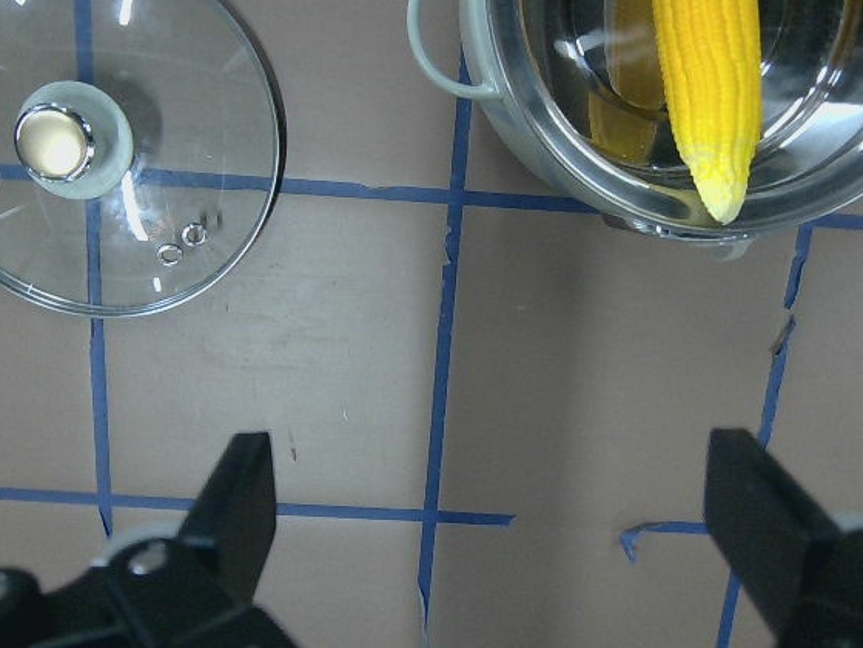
The left-right offset of the lid with respect to the end effector is twenty-one centimetres to the left.
The left-right offset of the corn with respect to the end effector is eleven centimetres to the right.
Along the tool axis, the corn sits beyond the tool tip by twenty-two centimetres.
From the wrist cam's viewpoint, getting the tool on the lid means going up.
Ignoring sideways offset, the lid is ahead of the fingertips along the gripper's pointing direction by twenty-eight centimetres.
